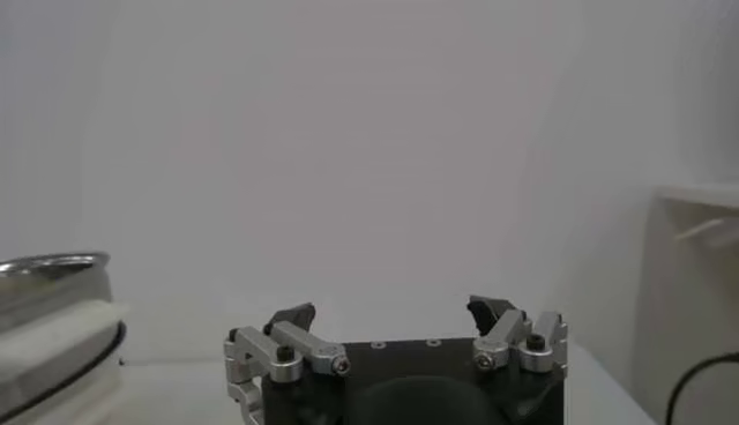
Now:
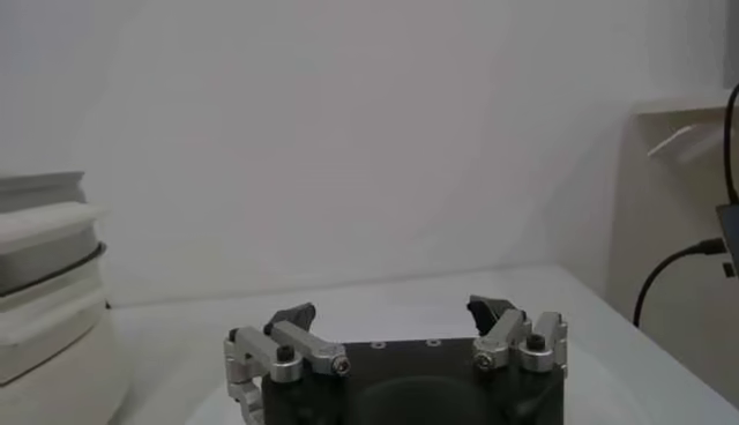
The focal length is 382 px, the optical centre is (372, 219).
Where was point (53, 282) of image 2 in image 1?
[77, 384]
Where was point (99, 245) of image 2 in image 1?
[120, 326]
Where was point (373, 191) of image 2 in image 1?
[393, 261]
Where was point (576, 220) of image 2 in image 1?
[600, 298]
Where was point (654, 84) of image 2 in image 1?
[681, 167]
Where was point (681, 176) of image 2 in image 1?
[713, 263]
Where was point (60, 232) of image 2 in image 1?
[88, 338]
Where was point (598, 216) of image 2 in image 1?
[624, 295]
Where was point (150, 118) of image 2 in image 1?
[178, 182]
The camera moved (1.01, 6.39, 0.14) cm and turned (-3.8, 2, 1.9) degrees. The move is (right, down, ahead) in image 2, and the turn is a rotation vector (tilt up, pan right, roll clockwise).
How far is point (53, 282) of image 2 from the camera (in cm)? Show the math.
Match in image 1: (77, 384)
Lens distortion: small
Without the rotation = (77, 384) rotated by (3.8, -2, -1.9) degrees = (69, 369)
Parallax in y = 369 − 282 = 87 px
Pixels from centre = 369 − 219 = 150 px
Depth = (focal length × move down − pixels from centre × move ahead) ÷ parallax = (382 × 6.39 − 150 × 0.14) ÷ 87 = (2440.98 − 21) ÷ 87 = 2419.98 ÷ 87 = 27.8 cm
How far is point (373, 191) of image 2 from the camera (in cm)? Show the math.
Match in image 1: (393, 261)
Lens distortion: small
Without the rotation = (393, 261) rotated by (3.8, -2, -1.9) degrees = (381, 235)
Parallax in y = 235 − 191 = 44 px
Pixels from centre = 235 − 219 = 16 px
Depth = (focal length × move down − pixels from centre × move ahead) ÷ parallax = (382 × 6.39 − 16 × 0.14) ÷ 44 = (2440.98 − 2.24) ÷ 44 = 2438.74 ÷ 44 = 55.4 cm
